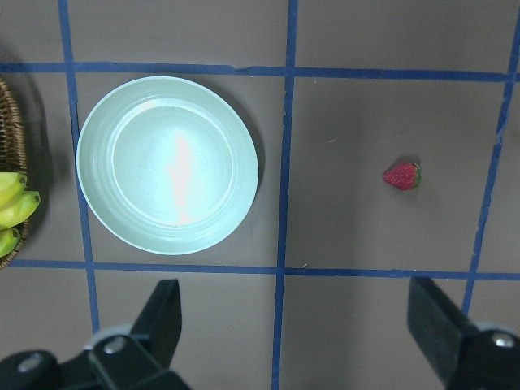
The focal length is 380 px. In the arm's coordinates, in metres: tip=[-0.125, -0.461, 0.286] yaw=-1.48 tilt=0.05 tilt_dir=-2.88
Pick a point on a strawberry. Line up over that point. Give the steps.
Strawberry: pixel (403, 176)
Where the gripper would land: (279, 165)
Gap right in the image ≈ 0.133 m
Gap up in the image ≈ -0.010 m
Image right, in the arm's axes = (cos(yaw), sin(yaw)) = (cos(-1.48), sin(-1.48)) = (0.091, -0.996)
Image up, in the arm's axes = (-sin(yaw), cos(yaw)) = (0.996, 0.091)
Move = gap right × image right + gap up × image up = 0.133 × (0.091, -0.996) + (-0.010) × (0.996, 0.091) = (0.002, -0.133) m
Target = tip + move = (-0.125, -0.461) + (0.002, -0.133) = (-0.123, -0.594) m
Length of the move = √(0.002² + (-0.133)²) = 0.133 m
Lined up to begin with (within 0.02 m)? 0.133 ≥ 0.02, so no
